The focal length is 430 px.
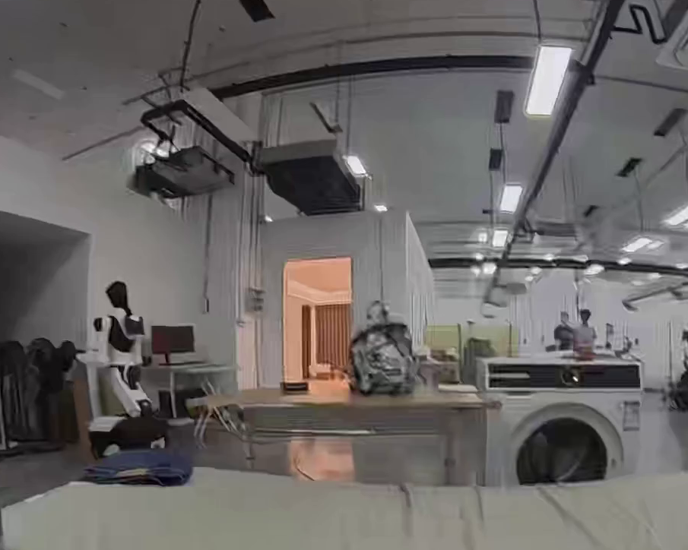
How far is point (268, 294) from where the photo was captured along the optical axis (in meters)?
7.07

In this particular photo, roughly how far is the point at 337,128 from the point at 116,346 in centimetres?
594.0

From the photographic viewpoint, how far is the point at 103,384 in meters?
4.63

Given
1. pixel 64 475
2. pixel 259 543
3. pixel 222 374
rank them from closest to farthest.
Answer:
pixel 259 543, pixel 64 475, pixel 222 374

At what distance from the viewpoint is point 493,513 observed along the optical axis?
69.6cm

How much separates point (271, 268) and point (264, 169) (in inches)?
74.96

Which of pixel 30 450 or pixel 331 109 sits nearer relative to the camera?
pixel 30 450

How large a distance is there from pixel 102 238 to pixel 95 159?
1.05m

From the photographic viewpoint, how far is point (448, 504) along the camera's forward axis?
2.499 feet

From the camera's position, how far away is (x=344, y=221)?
7024 millimetres

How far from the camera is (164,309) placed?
5925 mm

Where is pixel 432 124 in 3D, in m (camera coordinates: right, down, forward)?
(1.566, -2.916, 7.927)

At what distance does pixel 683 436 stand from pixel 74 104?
8.68 m

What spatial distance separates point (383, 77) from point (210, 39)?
2663 mm

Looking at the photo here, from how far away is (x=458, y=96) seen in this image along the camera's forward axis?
701.1 centimetres

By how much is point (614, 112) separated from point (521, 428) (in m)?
7.49

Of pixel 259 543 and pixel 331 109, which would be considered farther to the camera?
pixel 331 109

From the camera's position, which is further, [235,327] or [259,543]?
[235,327]

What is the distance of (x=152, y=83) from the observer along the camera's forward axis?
17.953 ft

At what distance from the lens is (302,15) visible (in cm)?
509.6

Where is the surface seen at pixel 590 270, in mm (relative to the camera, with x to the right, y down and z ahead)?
(4373, -270, 7017)

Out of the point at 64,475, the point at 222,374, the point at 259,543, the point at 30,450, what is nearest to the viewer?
the point at 259,543

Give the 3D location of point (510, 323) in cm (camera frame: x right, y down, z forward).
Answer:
(301.4, 81.5, 746.2)
